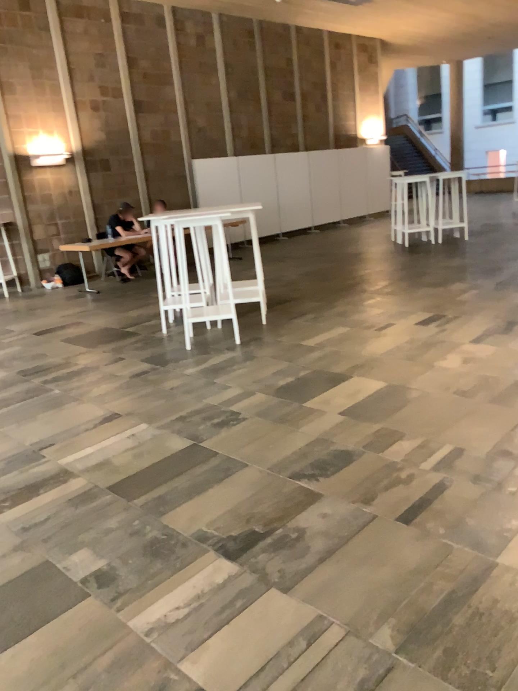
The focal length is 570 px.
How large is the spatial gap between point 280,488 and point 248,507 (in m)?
0.21

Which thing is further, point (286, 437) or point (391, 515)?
point (286, 437)

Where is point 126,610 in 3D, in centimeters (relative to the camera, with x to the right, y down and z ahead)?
(-47, 98, 204)

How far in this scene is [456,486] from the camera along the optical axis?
2590 mm

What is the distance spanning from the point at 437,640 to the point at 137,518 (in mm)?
1394

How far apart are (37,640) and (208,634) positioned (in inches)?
23.3

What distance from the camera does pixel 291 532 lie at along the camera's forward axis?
238cm

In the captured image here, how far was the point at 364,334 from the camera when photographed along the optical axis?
4926 mm

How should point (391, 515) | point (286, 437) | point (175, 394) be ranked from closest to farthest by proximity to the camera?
1. point (391, 515)
2. point (286, 437)
3. point (175, 394)

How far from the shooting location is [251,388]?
4.03 meters

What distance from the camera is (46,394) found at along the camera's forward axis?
14.4 ft

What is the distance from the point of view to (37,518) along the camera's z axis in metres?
2.69

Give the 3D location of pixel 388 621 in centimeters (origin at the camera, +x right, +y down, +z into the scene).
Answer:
(43, 93, 186)

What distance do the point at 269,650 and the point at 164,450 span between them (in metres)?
1.60

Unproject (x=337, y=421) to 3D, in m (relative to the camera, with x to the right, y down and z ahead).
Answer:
(0.47, 0.50, 3.39)

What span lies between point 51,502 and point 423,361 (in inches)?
106

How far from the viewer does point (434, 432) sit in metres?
3.13

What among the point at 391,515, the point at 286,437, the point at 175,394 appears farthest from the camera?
the point at 175,394

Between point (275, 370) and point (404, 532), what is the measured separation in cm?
217

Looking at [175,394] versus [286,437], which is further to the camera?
[175,394]

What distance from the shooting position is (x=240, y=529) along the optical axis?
8.00 feet

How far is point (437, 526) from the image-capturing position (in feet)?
7.59
